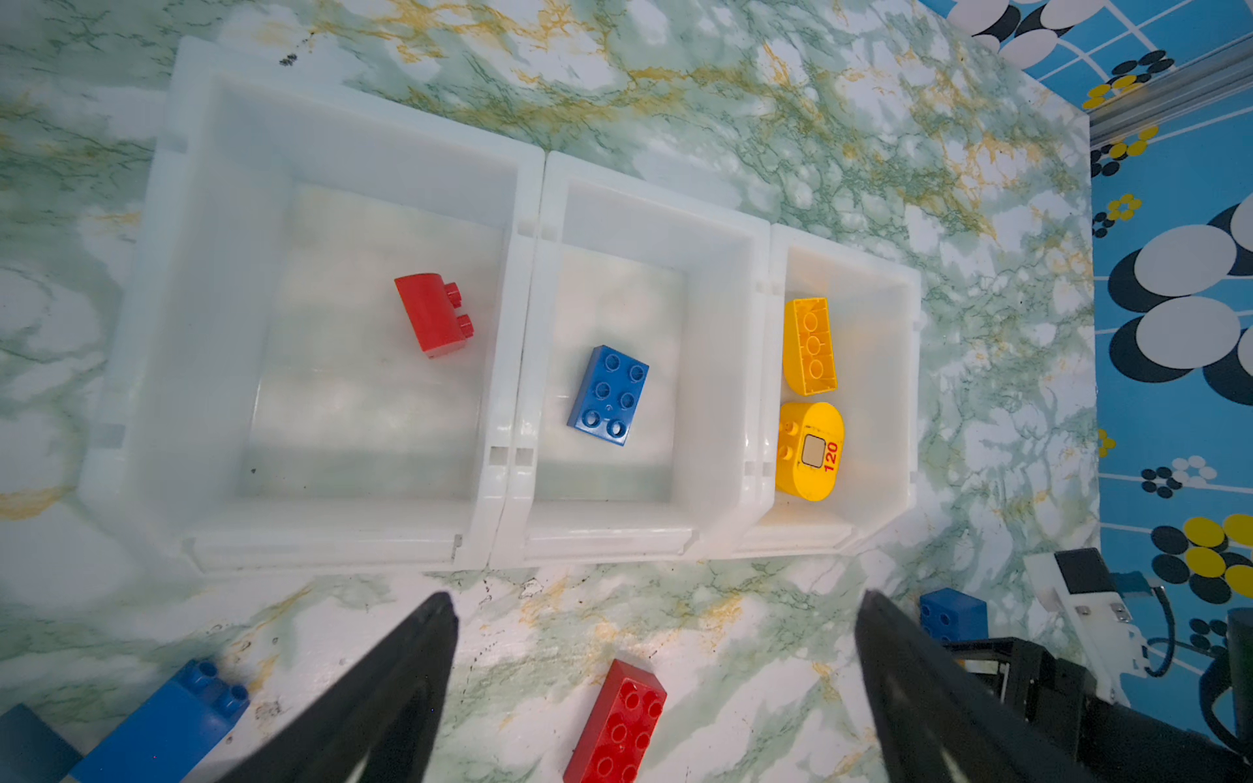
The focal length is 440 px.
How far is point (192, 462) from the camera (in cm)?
16.3
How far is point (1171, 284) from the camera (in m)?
0.512
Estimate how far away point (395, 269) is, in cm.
23.2
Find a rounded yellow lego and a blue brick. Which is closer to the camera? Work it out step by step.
Rounded yellow lego: at (811, 422), depth ≈ 29.6 cm
Blue brick: at (607, 400), depth ≈ 25.2 cm
Comparison: 25.2 < 29.6
Closer to the camera: blue brick
